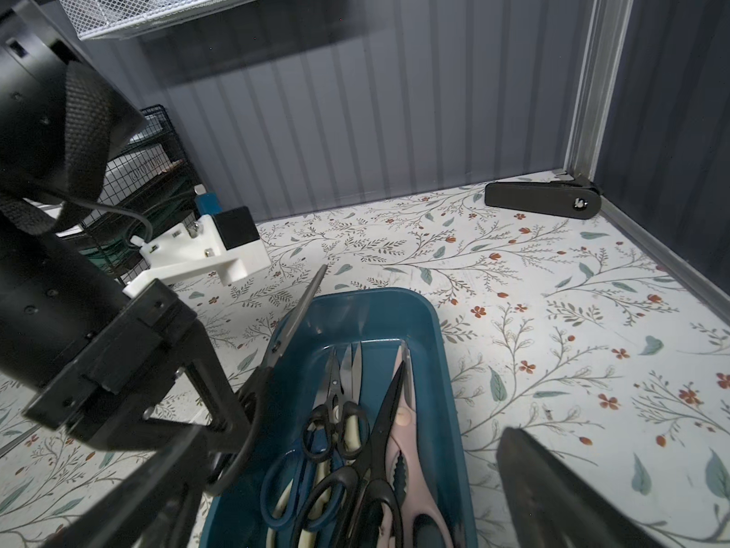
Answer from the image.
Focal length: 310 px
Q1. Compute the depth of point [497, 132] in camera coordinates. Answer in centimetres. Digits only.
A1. 57.7

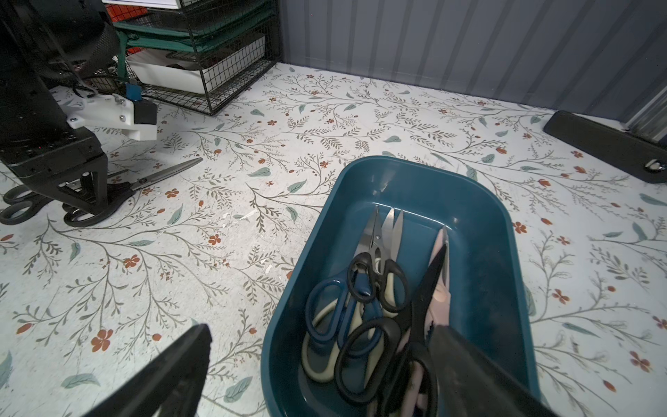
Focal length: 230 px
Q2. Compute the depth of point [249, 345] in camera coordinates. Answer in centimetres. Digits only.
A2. 21.2

